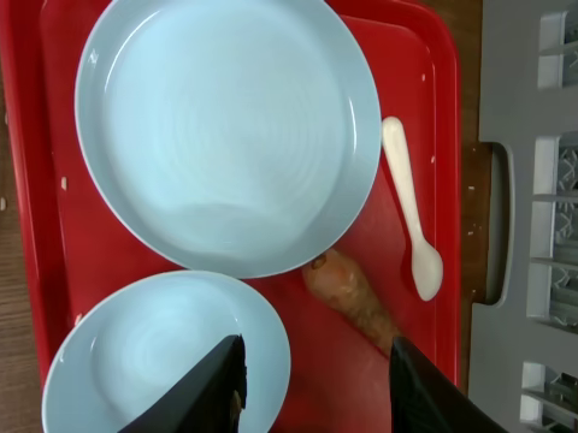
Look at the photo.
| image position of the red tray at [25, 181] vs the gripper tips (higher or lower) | higher |
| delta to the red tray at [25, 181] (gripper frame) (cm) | 14.4 to the left, 0.5 up, 10.8 forward |
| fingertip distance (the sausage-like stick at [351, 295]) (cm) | 16.6 |
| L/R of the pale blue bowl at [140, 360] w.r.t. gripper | left |
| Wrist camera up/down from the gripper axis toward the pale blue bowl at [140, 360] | down |
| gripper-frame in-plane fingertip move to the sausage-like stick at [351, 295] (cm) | 2.1 to the right, 8.8 down |
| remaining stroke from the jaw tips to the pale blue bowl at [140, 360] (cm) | 9.9 |
